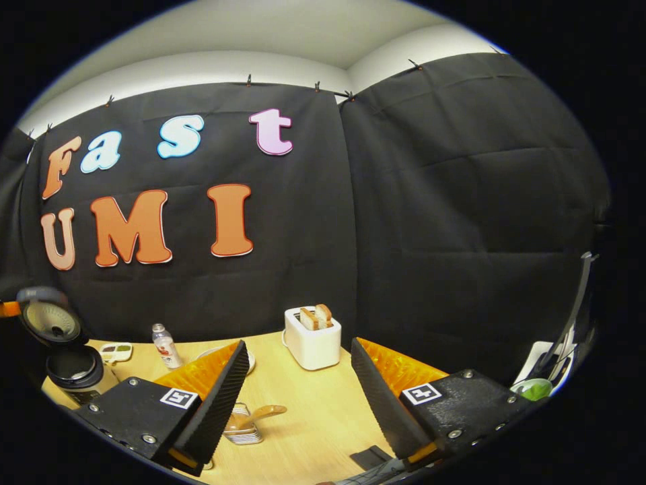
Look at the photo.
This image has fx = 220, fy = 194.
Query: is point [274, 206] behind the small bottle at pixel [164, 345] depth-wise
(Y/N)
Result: Y
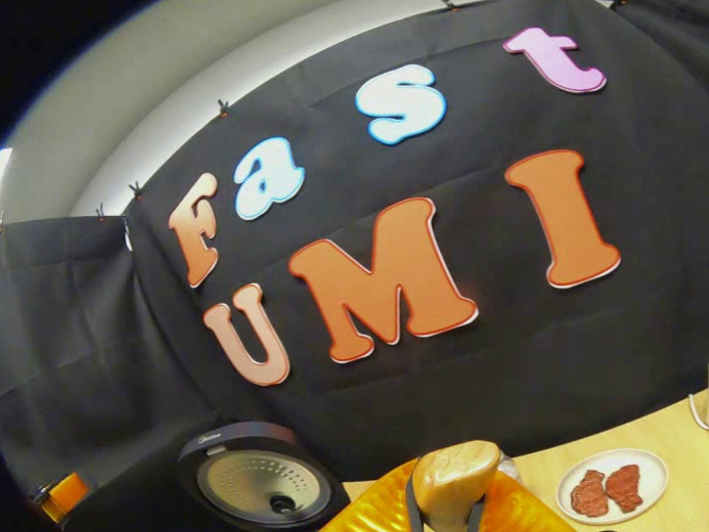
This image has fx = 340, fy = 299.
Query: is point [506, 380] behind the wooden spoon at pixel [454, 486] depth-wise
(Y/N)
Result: Y
